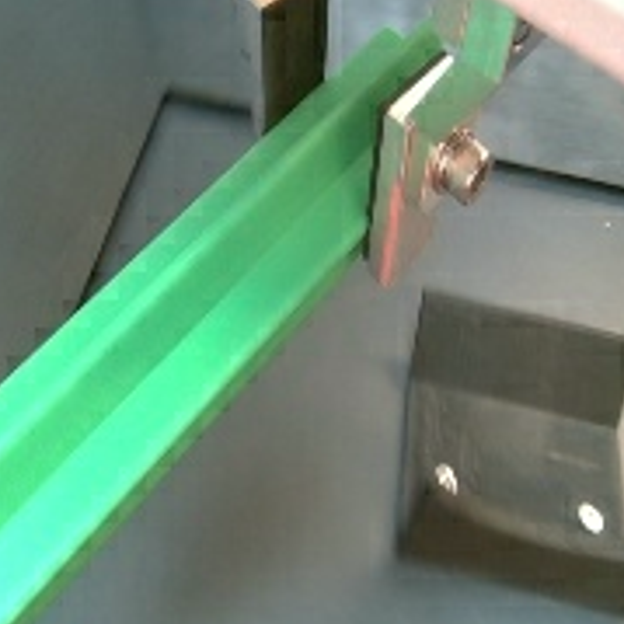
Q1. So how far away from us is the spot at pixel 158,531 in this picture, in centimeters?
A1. 28.4 centimeters

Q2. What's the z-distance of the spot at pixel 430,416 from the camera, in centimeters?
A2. 31.1 centimeters

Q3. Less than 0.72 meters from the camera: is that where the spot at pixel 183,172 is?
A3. yes

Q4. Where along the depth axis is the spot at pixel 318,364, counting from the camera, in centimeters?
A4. 33.1 centimeters

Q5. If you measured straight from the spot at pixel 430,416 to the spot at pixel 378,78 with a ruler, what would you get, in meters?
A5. 0.187 meters

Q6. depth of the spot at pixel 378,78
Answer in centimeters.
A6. 15.8 centimeters

